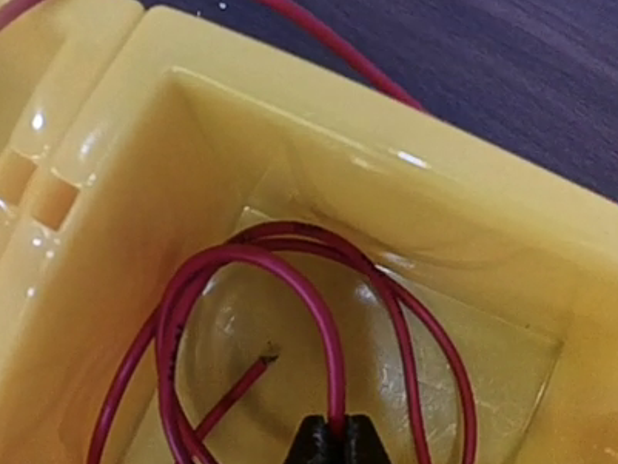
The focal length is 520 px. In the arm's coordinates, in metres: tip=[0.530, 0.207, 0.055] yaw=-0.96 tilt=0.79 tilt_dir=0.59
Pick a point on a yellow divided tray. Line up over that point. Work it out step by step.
Yellow divided tray: pixel (116, 136)
Spot straight below the gripper: (336, 440)
Error right in the picture ≈ -0.031 m
Error up in the picture ≈ 0.046 m
Picture right, in the arm's axes = (cos(yaw), sin(yaw)) = (cos(-0.96), sin(-0.96)) = (0.574, -0.819)
Picture up, in the arm's axes = (-sin(yaw), cos(yaw)) = (0.819, 0.574)
Move = error right × picture right + error up × picture up = -0.031 × (0.574, -0.819) + 0.046 × (0.819, 0.574) = (0.020, 0.052) m
Target = tip + move = (0.530, 0.207) + (0.020, 0.052) = (0.550, 0.259) m
Distance to move = √(0.020² + 0.052²) = 0.056 m
Lined up to begin with (within 0.02 m)? 0.056 ≥ 0.02, so no
